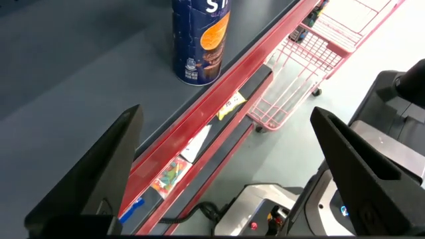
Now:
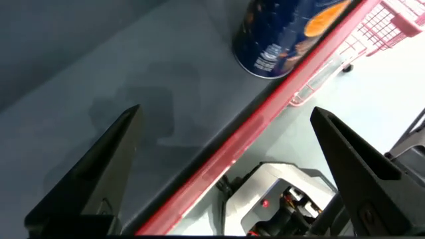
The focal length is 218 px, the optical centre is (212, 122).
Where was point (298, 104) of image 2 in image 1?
[275, 128]
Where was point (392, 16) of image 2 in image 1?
[326, 43]
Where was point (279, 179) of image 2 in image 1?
[265, 200]
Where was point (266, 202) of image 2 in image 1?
[254, 224]
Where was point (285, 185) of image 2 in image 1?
[271, 205]
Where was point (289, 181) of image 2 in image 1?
[275, 201]
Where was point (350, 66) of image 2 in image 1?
[318, 90]
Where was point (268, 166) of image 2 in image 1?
[252, 188]
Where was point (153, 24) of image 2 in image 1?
[114, 57]
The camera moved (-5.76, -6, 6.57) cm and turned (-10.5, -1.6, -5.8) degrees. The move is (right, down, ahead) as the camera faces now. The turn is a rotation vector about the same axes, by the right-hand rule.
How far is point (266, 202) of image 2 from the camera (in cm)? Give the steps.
In image 1: (254, 224)
Lens distortion: small
Corrected for the turn = (254, 224) rotated by (10.5, 1.6, 5.8) degrees = (249, 183)
Shift in y = 183 − 202 = -19 px
Pixels from centre = 183 − 122 = 61 px
Depth = (focal length × move down − pixels from centre × move ahead) / shift = (218 × (-6) − 61 × 6.57) / (-19) = (-1308 − 400.77) / (-19) = -1708.77 / (-19) = 89.9 cm
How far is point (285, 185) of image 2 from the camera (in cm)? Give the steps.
In image 1: (271, 205)
Lens distortion: small
Corrected for the turn = (271, 205) rotated by (10.5, 1.6, 5.8) degrees = (268, 168)
Shift in x = 268 − 285 = -17 px
Pixels from centre = 268 − 212 = 56 px
Depth = (focal length × move right − pixels from centre × move ahead) / shift = (218 × (-5.76) − 56 × 6.57) / (-17) = (-1255.68 − 367.92) / (-17) = -1623.6 / (-17) = 95.5 cm
